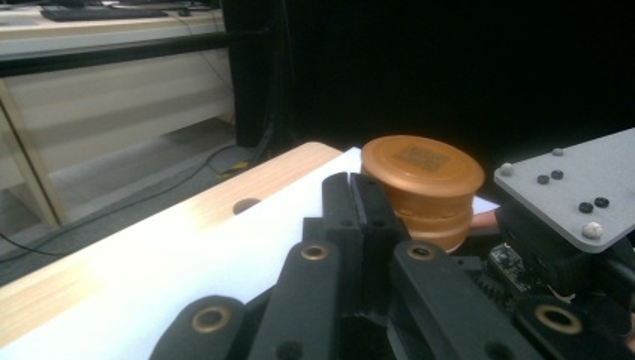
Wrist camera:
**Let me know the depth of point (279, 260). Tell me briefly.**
The distance between the lens and point (279, 260) is 0.382 metres.

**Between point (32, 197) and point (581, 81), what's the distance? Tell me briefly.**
distance from point (32, 197) to point (581, 81) is roughly 1.787 metres

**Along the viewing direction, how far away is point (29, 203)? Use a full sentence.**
Relative to the camera, point (29, 203) sits at a depth of 1.334 metres.

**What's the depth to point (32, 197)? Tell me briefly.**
Point (32, 197) lies at roughly 1.245 metres from the camera.

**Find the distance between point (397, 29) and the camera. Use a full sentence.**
Seen from the camera, point (397, 29) lies at a depth of 0.986 metres.

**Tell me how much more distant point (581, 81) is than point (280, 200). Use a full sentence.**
Seen from the camera, point (581, 81) lies further off than point (280, 200) by about 0.223 metres.

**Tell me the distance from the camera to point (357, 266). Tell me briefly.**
The scene depth at point (357, 266) is 0.082 metres.

